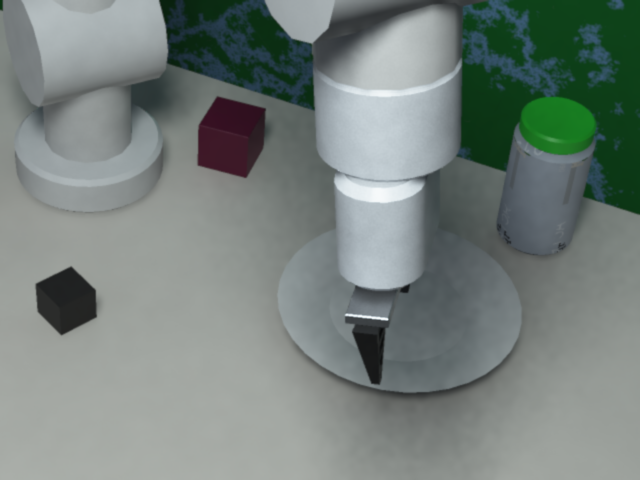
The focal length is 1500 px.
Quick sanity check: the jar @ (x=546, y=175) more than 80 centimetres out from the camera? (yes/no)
yes
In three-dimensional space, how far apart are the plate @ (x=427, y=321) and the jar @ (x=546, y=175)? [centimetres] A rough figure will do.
15
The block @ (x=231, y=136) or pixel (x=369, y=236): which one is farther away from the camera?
block @ (x=231, y=136)
